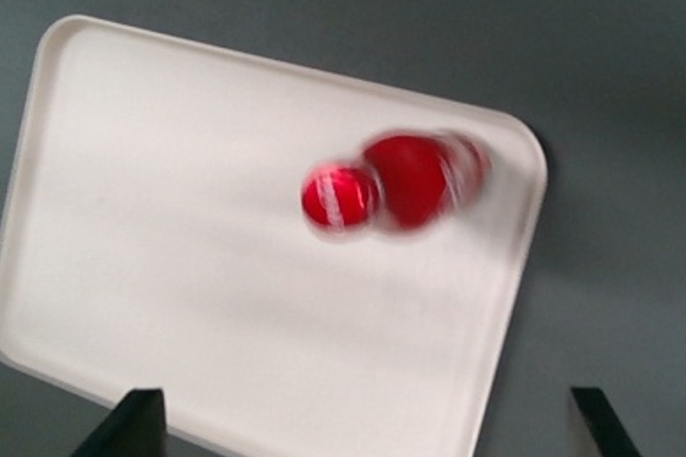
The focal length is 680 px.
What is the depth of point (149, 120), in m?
0.487
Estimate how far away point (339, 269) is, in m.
0.453
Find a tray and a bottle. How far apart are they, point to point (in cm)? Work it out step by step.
Tray: pixel (159, 260), depth ≈ 48.7 cm
Bottle: pixel (411, 177), depth ≈ 30.1 cm
Offset in the image plane ≈ 18.8 cm
Depth offset = 48.7 − 30.1 = 18.6 cm
Total distance = √(offset in the image plane² + depth offset²) = √(18.8² + 18.6²) = 26.4 cm
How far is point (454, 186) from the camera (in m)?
0.330
